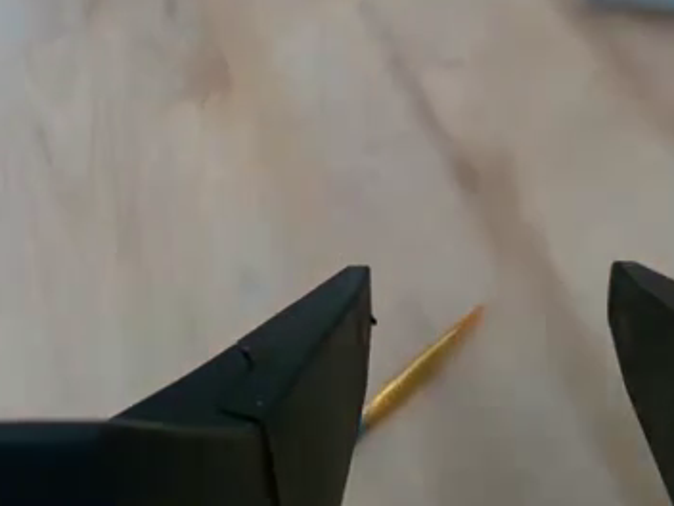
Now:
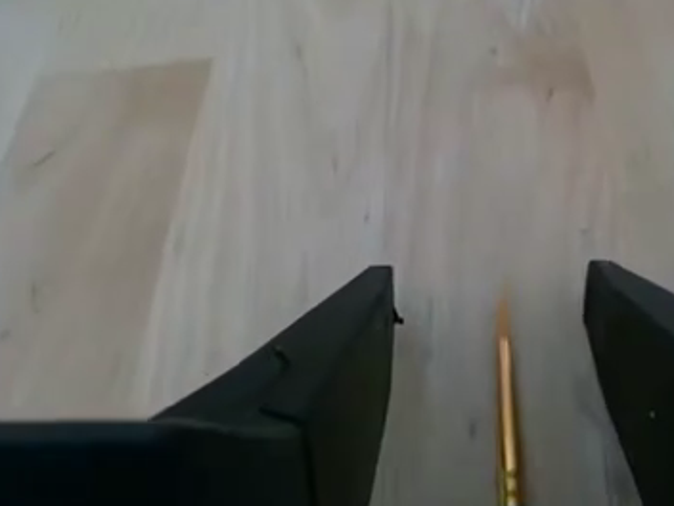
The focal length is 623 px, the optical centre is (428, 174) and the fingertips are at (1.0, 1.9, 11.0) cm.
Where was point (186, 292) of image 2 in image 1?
[4, 340]
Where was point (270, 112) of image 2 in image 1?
[31, 190]
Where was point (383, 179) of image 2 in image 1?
[112, 206]
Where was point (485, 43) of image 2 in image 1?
[162, 79]
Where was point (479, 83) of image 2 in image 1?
[163, 110]
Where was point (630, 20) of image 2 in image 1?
[251, 22]
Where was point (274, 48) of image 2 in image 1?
[24, 142]
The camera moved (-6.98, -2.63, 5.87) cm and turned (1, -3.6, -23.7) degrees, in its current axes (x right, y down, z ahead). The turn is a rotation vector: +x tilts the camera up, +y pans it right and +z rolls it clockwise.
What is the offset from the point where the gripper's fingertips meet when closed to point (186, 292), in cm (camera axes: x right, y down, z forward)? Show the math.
Match in image 1: (4, 340)
Lens distortion: small
Corrected for the turn = (4, 340) rotated by (-1, 3.6, 23.7) degrees = (26, 174)
Disparity in x = 26 - 186 = -160 px
Pixels from centre = 26 - 428 = -402 px
Depth = (focal length · move right - pixels from centre · move ahead) / disparity = (623 · (-6.98) - (-402) · 5.87) / (-160) = (-4348.54 - (-2359.74)) / (-160) = -1988.8 / (-160) = 12.4 cm
Right of the camera = (x - centre x) · depth / focal length = (186 - 428) · 12.4 / 623 = -4.8 cm
Down from the camera = (y - centre y) · depth / focal length = (292 - 174) · 12.4 / 623 = 2.3 cm
From the fingertips = (right, down, depth) - fingertips = (-4.8, 2.3, 12.4) - (1.0, 1.9, 11.0) = (-5.8, 0.4, 1.4) cm
Between the fingers? no
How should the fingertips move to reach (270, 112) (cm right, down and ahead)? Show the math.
Match in image 1: (31, 190)
Lens distortion: small
Corrected for the turn = (31, 190) rotated by (-1, 3.6, 23.7) degrees = (107, 53)
Disparity in x = 107 - 270 = -163 px
Pixels from centre = 107 - 428 = -321 px
Depth = (focal length · move right - pixels from centre · move ahead) / disparity = (623 · (-6.98) - (-321) · 5.87) / (-163) = (-4348.54 - (-1884.27)) / (-163) = -2464.27 / (-163) = 15.1 cm
Right of the camera = (x - centre x) · depth / focal length = (270 - 428) · 15.1 / 623 = -3.8 cm
Down from the camera = (y - centre y) · depth / focal length = (112 - 174) · 15.1 / 623 = -1.5 cm
From the fingertips = (right, down, depth) - fingertips = (-3.8, -1.5, 15.1) - (1.0, 1.9, 11.0) = (-4.8, -3.4, 4.1) cm
Between the fingers? no
